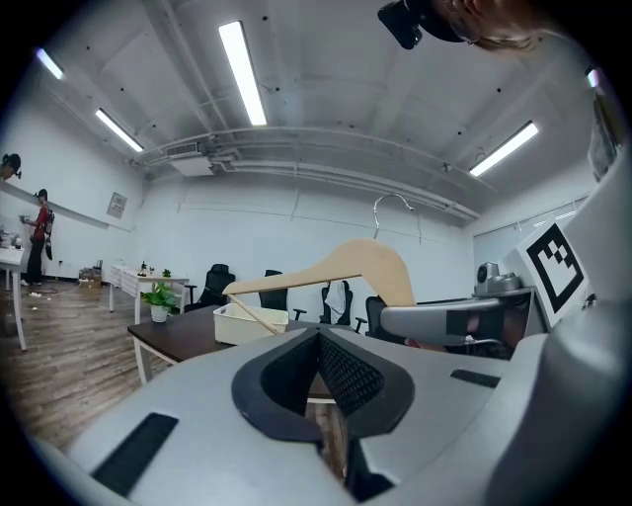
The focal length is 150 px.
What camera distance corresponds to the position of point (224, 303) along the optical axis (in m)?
1.991

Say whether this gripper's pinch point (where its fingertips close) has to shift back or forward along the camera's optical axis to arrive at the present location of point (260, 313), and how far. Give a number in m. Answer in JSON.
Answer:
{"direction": "forward", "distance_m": 0.737}

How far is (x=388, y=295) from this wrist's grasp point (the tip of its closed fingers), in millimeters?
78

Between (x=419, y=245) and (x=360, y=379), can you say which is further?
(x=419, y=245)

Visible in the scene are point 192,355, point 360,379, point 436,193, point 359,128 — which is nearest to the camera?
point 360,379

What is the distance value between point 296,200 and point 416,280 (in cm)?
264.1

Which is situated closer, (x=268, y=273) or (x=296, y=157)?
(x=268, y=273)

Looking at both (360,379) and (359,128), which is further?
(359,128)

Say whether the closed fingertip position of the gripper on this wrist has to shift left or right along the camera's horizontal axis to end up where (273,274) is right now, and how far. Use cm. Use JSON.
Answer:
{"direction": "left", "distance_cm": 67.4}

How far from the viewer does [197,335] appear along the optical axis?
583 millimetres

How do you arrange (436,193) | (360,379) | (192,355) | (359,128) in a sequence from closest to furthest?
(360,379)
(192,355)
(359,128)
(436,193)

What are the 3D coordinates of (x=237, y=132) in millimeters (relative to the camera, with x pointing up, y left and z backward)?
(2287, 1458, -2133)

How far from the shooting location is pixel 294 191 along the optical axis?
267.6 centimetres

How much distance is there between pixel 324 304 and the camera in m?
2.154

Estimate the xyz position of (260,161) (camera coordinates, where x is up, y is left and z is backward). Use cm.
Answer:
(149.8, 88.5, -207.5)

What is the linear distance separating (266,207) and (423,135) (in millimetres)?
3192

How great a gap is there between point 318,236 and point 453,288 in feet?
9.677

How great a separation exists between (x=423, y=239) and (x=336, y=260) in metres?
3.188

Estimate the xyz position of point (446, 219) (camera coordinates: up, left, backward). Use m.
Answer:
(0.795, -2.950, -2.673)

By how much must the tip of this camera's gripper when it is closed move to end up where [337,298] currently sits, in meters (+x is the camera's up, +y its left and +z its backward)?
(-0.612, -0.319, -2.088)

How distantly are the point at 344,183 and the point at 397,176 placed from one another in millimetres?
1302

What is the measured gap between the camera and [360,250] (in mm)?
168

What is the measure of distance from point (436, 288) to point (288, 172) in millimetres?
3420

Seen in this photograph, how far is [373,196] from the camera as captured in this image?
2700mm

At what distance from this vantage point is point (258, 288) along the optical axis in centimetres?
20.3

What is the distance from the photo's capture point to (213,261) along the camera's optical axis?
2.404m

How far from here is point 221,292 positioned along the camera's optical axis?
215.7 centimetres
